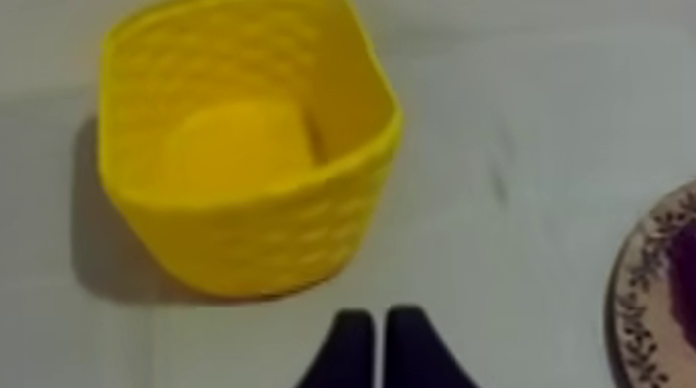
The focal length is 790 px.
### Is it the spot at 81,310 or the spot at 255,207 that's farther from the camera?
The spot at 81,310.

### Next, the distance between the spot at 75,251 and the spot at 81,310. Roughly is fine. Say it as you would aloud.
Two inches.

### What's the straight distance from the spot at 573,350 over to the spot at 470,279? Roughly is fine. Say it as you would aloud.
Four inches.

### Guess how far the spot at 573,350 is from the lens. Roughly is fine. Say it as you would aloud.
Nineteen inches.

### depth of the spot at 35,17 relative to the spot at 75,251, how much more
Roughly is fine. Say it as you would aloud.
Three inches.

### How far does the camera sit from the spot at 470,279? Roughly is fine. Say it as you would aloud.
Twenty-one inches.

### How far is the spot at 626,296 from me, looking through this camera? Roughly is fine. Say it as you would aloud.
Twenty inches.

